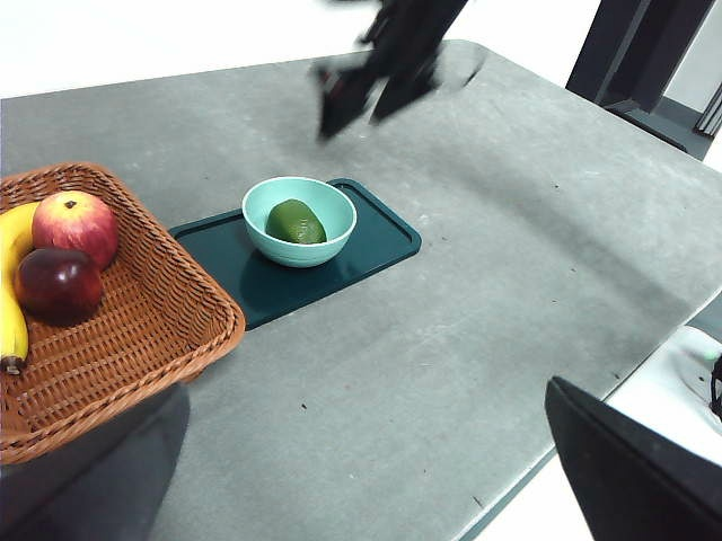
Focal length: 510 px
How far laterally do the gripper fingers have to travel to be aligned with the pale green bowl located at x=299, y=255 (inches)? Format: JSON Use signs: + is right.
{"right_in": -2.9}

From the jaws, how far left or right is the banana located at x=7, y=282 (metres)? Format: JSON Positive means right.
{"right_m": -0.298}

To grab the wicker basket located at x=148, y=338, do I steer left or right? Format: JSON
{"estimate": "left"}

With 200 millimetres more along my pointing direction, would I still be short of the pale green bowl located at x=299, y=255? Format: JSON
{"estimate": true}

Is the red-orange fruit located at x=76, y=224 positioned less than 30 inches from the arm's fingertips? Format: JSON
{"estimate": true}

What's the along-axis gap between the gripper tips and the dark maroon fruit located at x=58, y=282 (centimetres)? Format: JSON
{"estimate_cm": 27.5}

